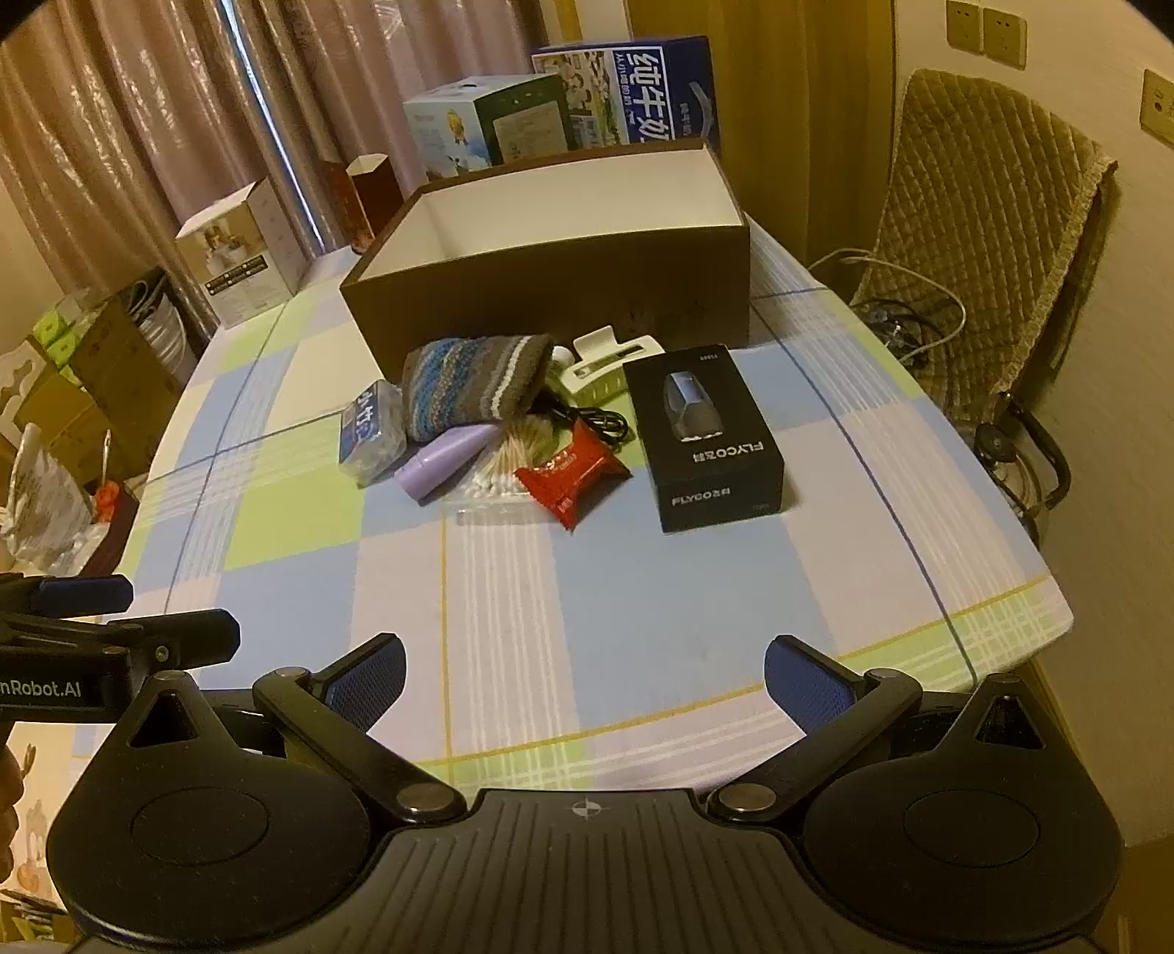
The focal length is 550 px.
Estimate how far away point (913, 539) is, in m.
0.30
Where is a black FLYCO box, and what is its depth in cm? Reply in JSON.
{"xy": [715, 461], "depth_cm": 31.5}
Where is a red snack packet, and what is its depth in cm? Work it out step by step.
Position in the image: (556, 485)
Endpoints: (540, 503), (605, 444)
Size in the image = √((605 - 540)² + (503 - 444)²) = 88 px
True size ≈ 5.9 cm
Distance = focal length × true size / size in the image = 550 × 5.9 / 88 = 36.9 cm
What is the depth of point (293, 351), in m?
0.60
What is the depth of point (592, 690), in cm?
29.1
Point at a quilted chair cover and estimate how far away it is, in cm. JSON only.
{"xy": [992, 203], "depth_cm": 54.8}
